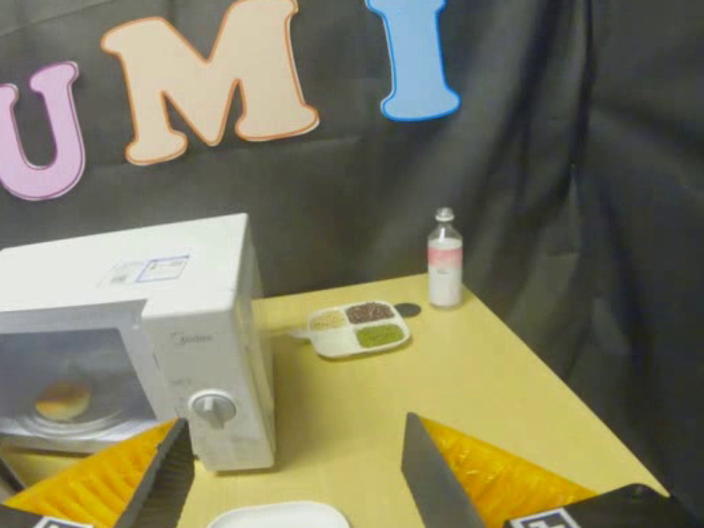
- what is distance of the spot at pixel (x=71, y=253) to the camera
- approximately 45.5 centimetres
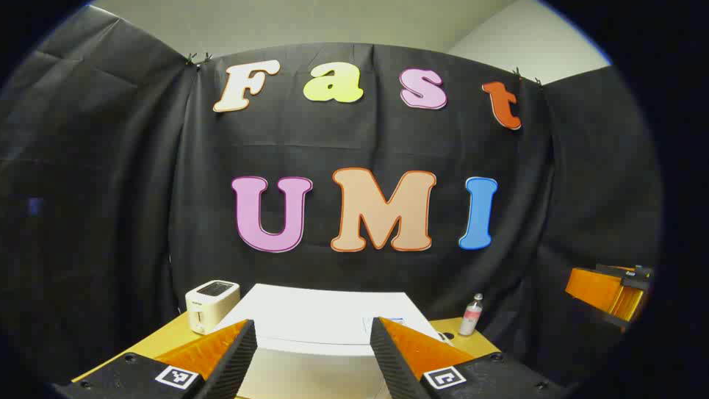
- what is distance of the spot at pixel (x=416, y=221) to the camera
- approximately 76.9 centimetres
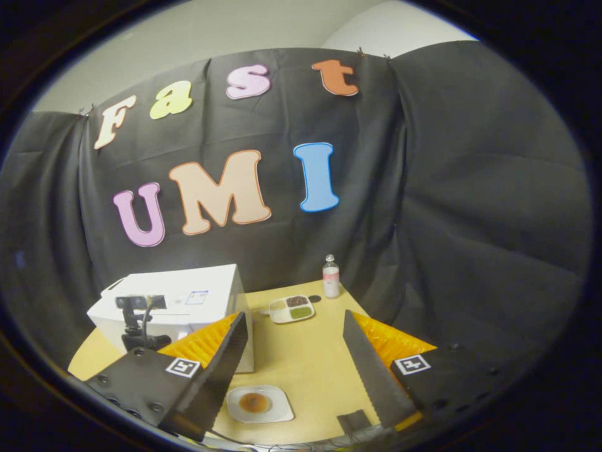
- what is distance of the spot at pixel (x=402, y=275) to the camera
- approximately 87.0 centimetres
